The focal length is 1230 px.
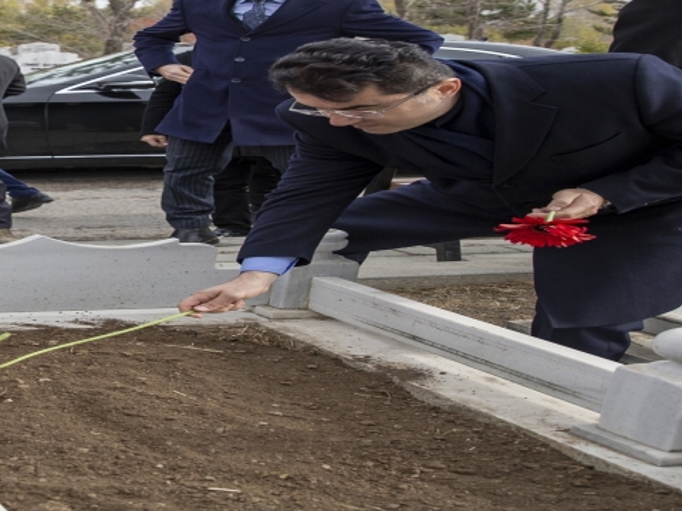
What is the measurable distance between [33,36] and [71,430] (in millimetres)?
20018

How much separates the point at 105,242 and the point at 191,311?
13.3 ft

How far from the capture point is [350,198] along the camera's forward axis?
3473 mm

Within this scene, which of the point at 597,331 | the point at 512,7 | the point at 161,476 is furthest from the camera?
the point at 512,7

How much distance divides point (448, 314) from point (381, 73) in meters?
1.03

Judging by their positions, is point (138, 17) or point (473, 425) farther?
point (138, 17)

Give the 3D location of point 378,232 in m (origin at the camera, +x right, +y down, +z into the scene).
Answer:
(0.12, -0.08, 4.05)

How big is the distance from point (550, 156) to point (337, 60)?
70 cm

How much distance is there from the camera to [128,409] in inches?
116

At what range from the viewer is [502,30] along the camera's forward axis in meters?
19.6

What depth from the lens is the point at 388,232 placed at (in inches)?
158

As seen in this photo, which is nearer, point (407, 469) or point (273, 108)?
point (407, 469)

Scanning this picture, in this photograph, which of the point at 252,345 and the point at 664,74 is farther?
the point at 252,345

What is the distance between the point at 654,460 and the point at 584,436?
232 mm

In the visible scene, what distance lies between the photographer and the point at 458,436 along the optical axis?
9.36 ft

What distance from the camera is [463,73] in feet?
10.4

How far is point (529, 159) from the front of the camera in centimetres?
316

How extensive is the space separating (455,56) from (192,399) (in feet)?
24.7

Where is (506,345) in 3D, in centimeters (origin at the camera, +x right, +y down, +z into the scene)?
(44, 24, 324)

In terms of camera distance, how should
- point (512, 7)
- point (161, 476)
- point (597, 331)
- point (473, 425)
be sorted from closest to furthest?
point (161, 476) < point (473, 425) < point (597, 331) < point (512, 7)

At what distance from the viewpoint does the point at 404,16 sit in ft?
59.1

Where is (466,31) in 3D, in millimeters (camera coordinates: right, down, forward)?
(2003, -3565, 19565)

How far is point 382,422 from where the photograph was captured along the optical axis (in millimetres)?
2977
